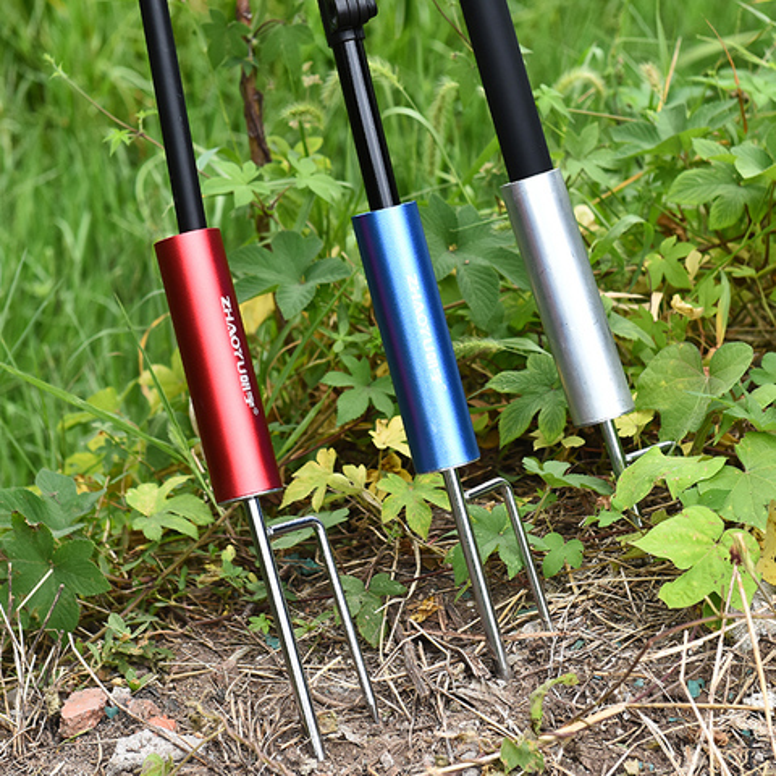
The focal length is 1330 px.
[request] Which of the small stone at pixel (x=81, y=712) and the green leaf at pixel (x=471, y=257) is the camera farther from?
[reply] green leaf
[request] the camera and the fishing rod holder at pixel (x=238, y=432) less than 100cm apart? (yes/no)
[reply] yes
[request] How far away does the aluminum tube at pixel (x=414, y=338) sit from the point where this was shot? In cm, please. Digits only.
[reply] 75.9
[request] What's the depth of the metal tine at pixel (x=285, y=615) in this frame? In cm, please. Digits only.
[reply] 75.6
